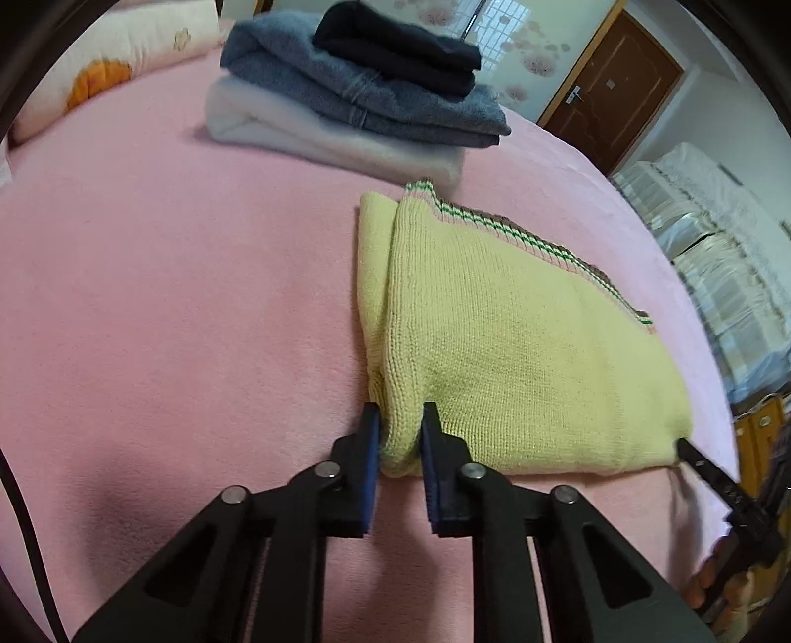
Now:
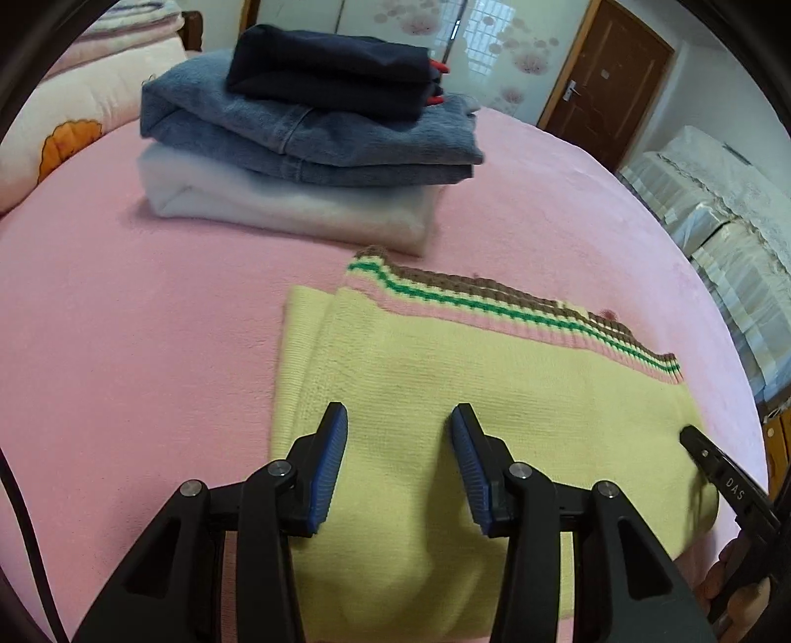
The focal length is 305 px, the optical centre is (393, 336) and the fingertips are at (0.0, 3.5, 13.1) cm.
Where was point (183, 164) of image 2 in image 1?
[257, 97]
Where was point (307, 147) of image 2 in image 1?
[376, 100]
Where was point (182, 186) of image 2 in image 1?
[248, 117]
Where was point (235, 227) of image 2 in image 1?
[291, 157]
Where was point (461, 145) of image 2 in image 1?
[496, 120]
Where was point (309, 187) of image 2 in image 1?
[368, 133]
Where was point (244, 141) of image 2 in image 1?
[319, 87]
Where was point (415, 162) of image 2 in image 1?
[457, 127]
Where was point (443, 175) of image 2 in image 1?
[477, 140]
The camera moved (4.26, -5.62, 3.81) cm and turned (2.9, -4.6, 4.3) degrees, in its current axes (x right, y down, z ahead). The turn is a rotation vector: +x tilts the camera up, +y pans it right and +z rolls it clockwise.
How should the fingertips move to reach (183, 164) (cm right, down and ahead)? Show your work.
In image 1: (257, 97)
Lens distortion: too large to triangulate
Depth by eye ≈ 16.2 cm
Right of the camera ≈ -16.0 cm
Down from the camera ≈ -13.0 cm
Offset = (right, down, depth) - fingertips = (-16.0, -13.0, 16.2) - (0.0, 3.5, 13.1) = (-16.0, -16.5, 3.1) cm
Between the fingers? no
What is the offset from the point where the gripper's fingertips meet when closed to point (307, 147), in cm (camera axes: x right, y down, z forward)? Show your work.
In image 1: (376, 100)
Lens distortion: too large to triangulate
Depth by eye ≈ 16.0 cm
Right of the camera ≈ -5.5 cm
Down from the camera ≈ -11.9 cm
Offset = (right, down, depth) - fingertips = (-5.5, -11.9, 16.0) - (0.0, 3.5, 13.1) = (-5.5, -15.4, 2.9) cm
Between the fingers? no
